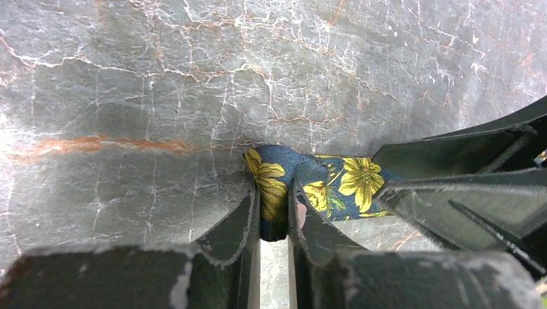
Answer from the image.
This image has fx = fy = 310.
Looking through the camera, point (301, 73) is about 16.8 centimeters away.
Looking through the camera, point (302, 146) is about 17.6 centimeters away.
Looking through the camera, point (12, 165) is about 10.6 centimeters away.
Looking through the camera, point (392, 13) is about 20.4 centimeters away.
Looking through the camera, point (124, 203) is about 12.7 centimeters away.
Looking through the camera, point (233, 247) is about 7.6 centimeters away.
